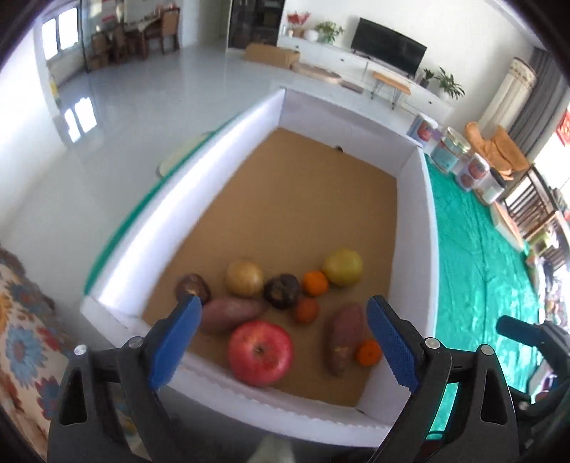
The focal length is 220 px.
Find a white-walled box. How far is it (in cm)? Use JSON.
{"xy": [430, 220], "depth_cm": 23.6}
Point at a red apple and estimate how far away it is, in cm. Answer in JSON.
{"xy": [259, 352], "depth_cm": 16.8}
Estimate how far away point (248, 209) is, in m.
0.30
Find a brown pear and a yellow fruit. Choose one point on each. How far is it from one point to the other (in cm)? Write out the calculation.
Brown pear: pixel (244, 277), depth: about 22.1 cm
Yellow fruit: pixel (343, 267), depth: about 24.2 cm
Gap in the image plane: about 10.9 cm
Depth gap = 24.2 - 22.1 = 2.1 cm
Distance = sqrt(gap in the image plane^2 + depth gap^2) = sqrt(10.9^2 + 2.1^2) = 11.1 cm
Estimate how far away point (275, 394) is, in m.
0.17
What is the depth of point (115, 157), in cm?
103.1
